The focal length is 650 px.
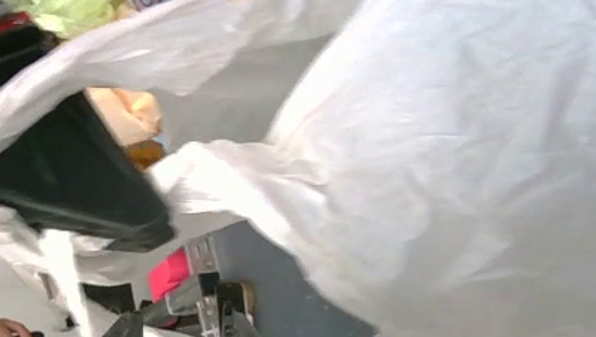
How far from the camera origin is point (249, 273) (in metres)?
0.770

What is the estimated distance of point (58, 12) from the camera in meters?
0.740

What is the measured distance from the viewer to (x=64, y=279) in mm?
190

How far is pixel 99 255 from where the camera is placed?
7.76 inches

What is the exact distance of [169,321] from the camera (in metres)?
0.908

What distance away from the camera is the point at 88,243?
18.9 centimetres

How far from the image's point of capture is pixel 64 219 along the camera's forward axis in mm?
183

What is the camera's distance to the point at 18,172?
0.188 m

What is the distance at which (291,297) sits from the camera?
0.701 meters
